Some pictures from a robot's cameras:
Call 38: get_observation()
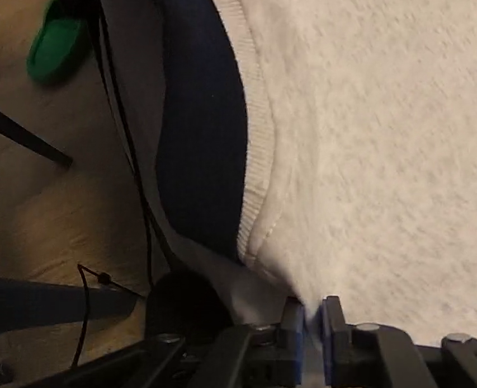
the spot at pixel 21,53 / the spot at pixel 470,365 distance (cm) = 108.5
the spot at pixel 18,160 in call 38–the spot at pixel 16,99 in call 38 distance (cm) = 15.4
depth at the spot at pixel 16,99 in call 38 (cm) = 86.8
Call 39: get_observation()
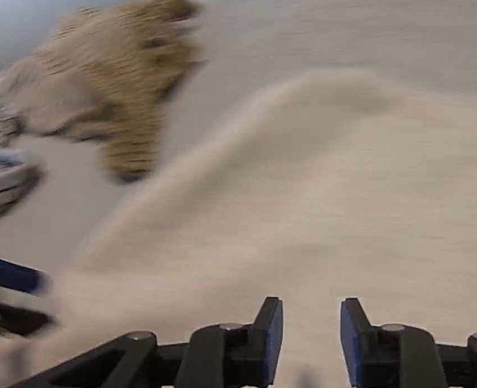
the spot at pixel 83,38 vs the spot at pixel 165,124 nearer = spot at pixel 165,124
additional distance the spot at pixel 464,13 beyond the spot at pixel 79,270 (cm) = 17.7
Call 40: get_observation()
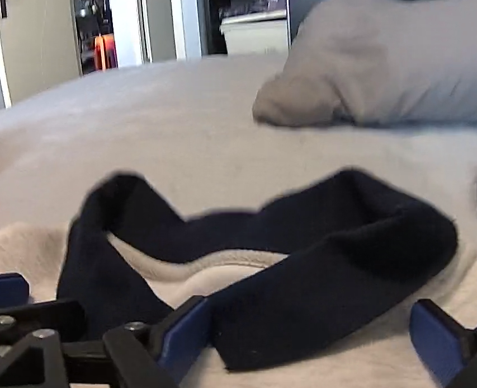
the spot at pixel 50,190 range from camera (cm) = 46.8
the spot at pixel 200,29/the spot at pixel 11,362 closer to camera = spot at pixel 11,362
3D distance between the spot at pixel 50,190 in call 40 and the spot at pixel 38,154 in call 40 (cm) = 19.1
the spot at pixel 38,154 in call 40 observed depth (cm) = 62.2
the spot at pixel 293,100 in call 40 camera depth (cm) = 57.8
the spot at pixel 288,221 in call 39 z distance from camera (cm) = 25.8
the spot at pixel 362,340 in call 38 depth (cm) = 9.2
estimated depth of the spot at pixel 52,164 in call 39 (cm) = 45.9
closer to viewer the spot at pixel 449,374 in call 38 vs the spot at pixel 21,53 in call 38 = spot at pixel 449,374 in call 38
